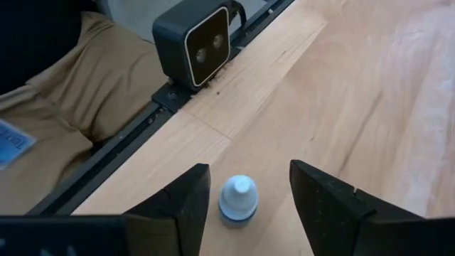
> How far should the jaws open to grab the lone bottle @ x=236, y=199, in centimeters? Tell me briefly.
Side to side, the width of the lone bottle @ x=236, y=199 is about 2.2 centimeters.
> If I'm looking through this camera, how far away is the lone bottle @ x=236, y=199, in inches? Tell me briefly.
Seen from the camera, the lone bottle @ x=236, y=199 lies at a depth of 4.6 inches.
